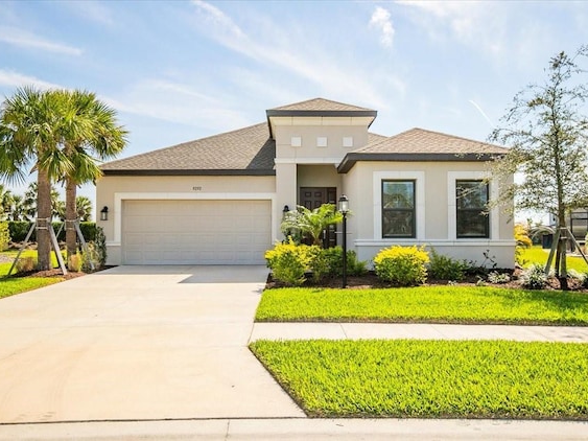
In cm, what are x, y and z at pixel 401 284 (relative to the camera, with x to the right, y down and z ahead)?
(248, 148, 1014)

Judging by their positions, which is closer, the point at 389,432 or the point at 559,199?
the point at 389,432

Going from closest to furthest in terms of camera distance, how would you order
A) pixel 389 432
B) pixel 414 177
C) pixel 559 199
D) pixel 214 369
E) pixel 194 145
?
pixel 389 432 → pixel 214 369 → pixel 559 199 → pixel 414 177 → pixel 194 145

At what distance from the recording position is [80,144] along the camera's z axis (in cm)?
1387

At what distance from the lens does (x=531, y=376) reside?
4232 millimetres

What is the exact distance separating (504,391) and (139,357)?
385 cm

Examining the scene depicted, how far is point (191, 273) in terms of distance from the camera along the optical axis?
1306 centimetres

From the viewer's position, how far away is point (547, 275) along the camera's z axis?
10.1 metres

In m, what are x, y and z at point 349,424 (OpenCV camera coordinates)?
(0.43, 1.59, 3.43)

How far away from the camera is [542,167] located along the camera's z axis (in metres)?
9.82

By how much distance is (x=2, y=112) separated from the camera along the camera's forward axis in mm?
12118

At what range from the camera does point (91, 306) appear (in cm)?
822

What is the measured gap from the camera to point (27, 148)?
1218cm

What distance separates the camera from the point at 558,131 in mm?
9586

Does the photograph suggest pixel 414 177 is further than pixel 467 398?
Yes

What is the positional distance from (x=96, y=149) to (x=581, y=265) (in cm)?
1617

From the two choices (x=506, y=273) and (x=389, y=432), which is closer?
(x=389, y=432)

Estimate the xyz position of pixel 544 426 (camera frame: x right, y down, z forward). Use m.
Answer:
(1.93, 1.58, 3.35)

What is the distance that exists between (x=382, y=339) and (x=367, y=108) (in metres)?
10.5

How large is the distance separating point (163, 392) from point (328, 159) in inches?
456

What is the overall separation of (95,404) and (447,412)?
2.97m

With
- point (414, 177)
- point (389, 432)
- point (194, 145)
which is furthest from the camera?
point (194, 145)

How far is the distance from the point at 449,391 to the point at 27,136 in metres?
12.2
